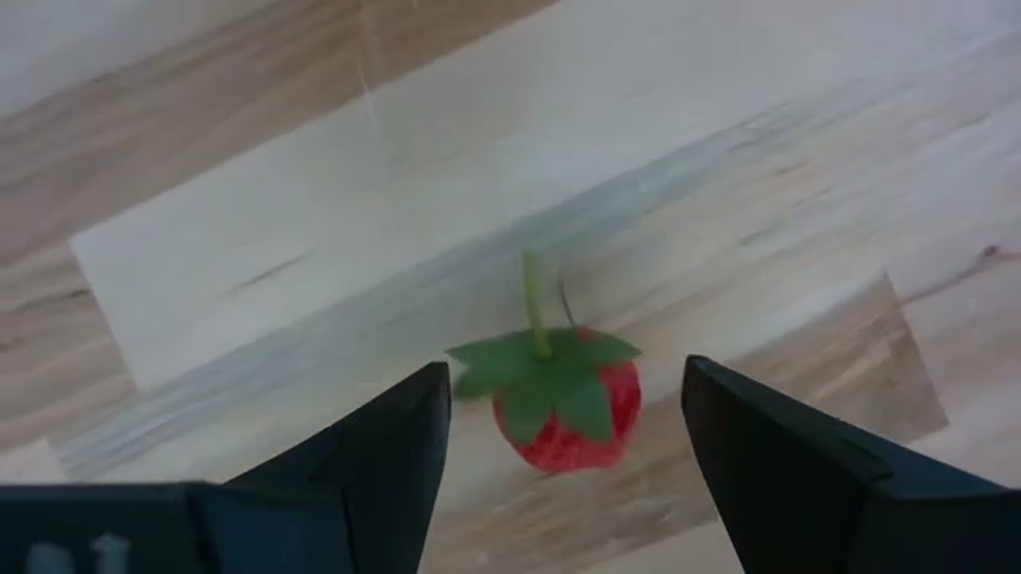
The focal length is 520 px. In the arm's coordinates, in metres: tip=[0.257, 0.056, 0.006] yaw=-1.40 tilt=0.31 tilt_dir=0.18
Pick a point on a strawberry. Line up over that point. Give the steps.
Strawberry: at (562, 407)
Spot straight below the gripper: (561, 376)
Error right in the image ≈ 0.000 m
Error up in the image ≈ -0.006 m
Image right, in the arm's axes = (cos(yaw), sin(yaw)) = (cos(-1.40), sin(-1.40)) = (0.170, -0.985)
Image up, in the arm's axes = (-sin(yaw), cos(yaw)) = (0.985, 0.170)
Move = error right × image right + error up × image up = 0.000 × (0.170, -0.985) + (-0.006) × (0.985, 0.170) = (-0.006, -0.001) m
Goal = tip + move = (0.257, 0.056) + (-0.006, -0.001) = (0.251, 0.055) m
Length of the move = √((-0.006)² + (-0.001)²) = 0.006 m
Lined up to begin with (within 0.02 m)? 0.006 < 0.02, so yes
